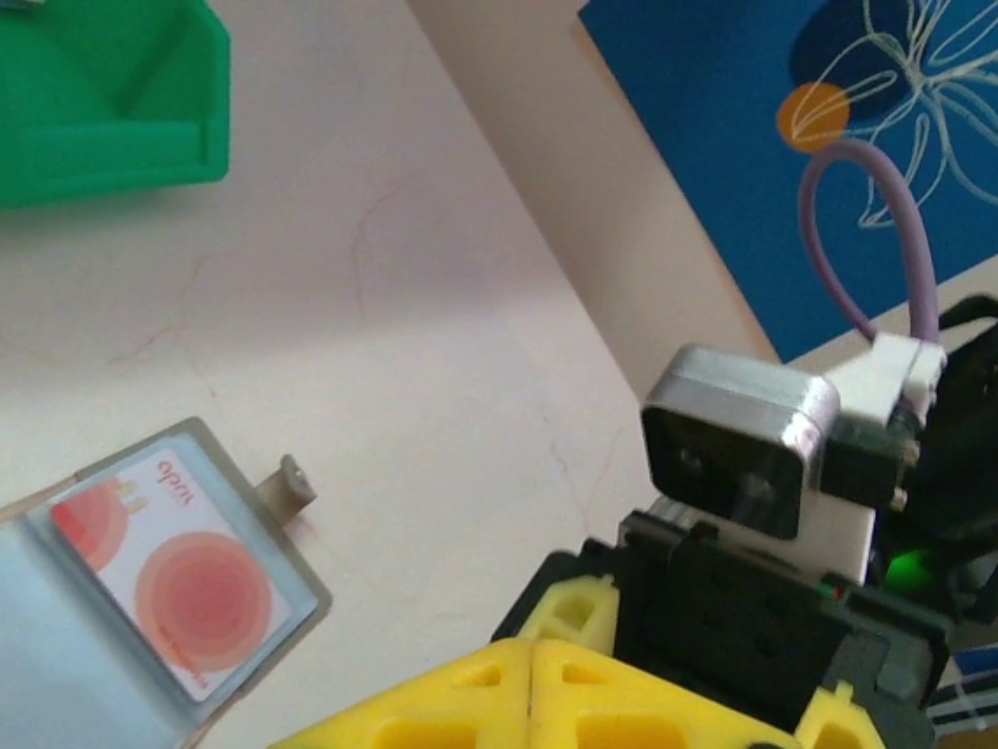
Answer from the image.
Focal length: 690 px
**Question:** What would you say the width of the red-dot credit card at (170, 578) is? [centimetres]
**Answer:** 5.2 centimetres

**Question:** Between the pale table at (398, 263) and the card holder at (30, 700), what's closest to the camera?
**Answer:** the card holder

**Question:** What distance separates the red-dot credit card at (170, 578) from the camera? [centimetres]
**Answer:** 25.4 centimetres

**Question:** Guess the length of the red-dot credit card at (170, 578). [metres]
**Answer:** 0.086 metres

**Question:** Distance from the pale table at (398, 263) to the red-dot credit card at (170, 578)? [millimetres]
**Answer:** 285 millimetres

